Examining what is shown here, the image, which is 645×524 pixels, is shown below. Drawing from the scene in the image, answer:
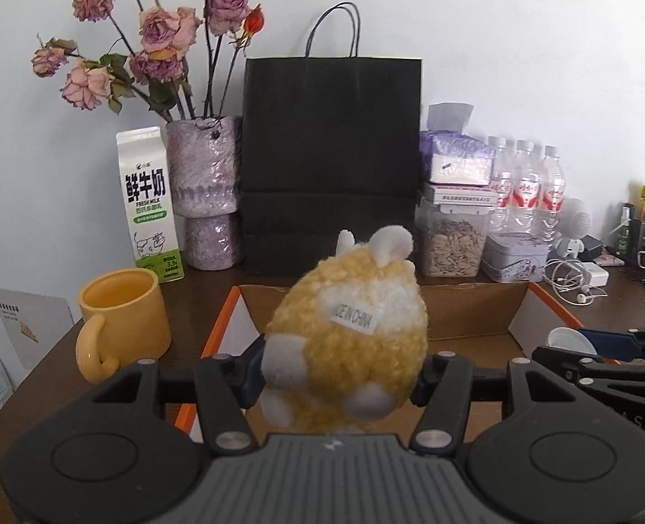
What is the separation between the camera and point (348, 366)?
0.100m

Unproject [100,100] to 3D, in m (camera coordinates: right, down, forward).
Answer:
(-0.310, -0.220, 0.361)

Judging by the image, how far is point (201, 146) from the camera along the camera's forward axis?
0.452 meters

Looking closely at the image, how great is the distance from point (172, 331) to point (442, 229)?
1.316 feet

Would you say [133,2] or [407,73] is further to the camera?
[133,2]

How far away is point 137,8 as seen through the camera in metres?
0.450

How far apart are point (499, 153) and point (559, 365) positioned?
47.9 cm

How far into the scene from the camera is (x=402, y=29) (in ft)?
1.558

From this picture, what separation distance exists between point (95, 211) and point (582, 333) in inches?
32.15

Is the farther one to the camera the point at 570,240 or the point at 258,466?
the point at 570,240

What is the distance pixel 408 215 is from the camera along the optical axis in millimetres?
484

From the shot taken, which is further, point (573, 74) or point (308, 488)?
point (573, 74)

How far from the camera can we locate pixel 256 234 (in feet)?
1.693

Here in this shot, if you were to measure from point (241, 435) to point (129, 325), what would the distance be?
290 mm

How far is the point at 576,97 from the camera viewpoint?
49.0cm

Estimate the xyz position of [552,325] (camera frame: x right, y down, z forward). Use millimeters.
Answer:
(236, 67, 291)

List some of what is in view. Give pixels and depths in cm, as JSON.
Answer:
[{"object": "black paper bag", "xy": [331, 161], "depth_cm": 47.0}, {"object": "seed jar", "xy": [451, 244], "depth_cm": 49.6}, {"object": "open cardboard box", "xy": [470, 311], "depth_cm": 35.4}, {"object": "tin", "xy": [515, 258], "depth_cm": 48.3}, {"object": "milk carton", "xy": [149, 202], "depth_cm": 44.3}, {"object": "yellow mug", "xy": [121, 316], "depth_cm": 28.5}]

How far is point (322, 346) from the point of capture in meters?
0.103
